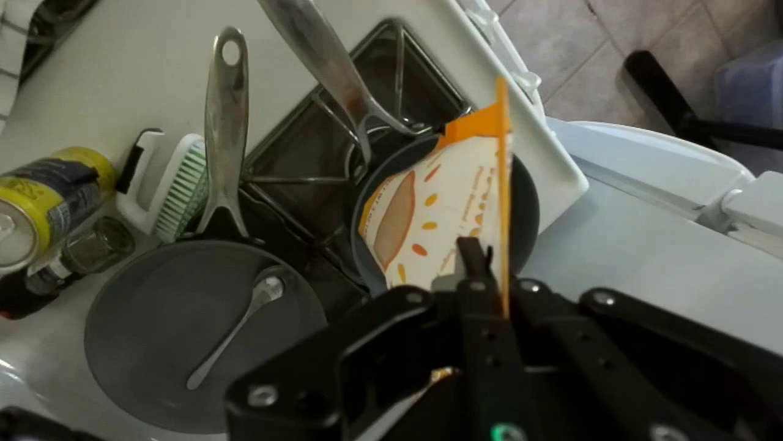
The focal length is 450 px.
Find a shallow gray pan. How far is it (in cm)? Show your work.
Location: (159, 307)
Opposite edges: (119, 406), (266, 251)
Apparent size = √((266 − 119)² + (406 − 251)²) = 214 px
Real size ≈ 19.0 cm
Depth = focal length × real size ÷ apparent size = 450 × 19.0 ÷ 214 = 40.0 cm
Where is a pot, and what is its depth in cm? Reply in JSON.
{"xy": [524, 203], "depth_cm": 38.1}
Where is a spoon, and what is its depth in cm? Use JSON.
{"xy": [236, 331], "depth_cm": 43.8}
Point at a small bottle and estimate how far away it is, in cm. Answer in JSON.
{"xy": [98, 244], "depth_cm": 39.7}
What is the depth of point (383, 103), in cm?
44.9
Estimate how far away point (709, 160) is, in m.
0.474
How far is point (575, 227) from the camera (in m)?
0.540
